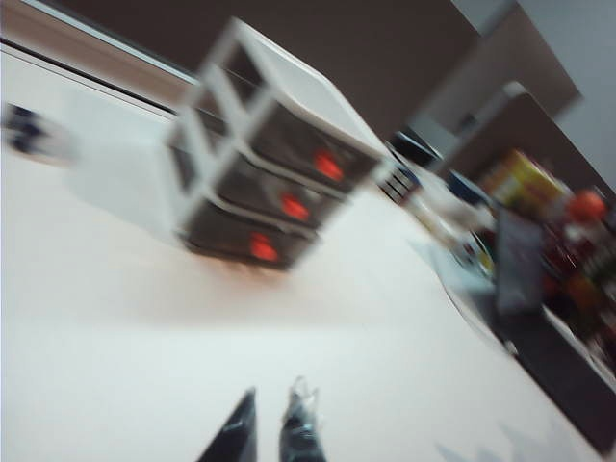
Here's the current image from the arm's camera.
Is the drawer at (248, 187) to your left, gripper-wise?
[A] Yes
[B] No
A

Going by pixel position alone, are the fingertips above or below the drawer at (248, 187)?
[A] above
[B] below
B

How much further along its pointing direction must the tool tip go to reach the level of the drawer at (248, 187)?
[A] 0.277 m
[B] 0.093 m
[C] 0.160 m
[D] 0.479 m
A

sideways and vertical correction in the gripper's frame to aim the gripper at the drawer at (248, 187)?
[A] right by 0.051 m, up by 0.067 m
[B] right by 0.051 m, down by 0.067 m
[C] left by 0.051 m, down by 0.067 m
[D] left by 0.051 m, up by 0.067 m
C

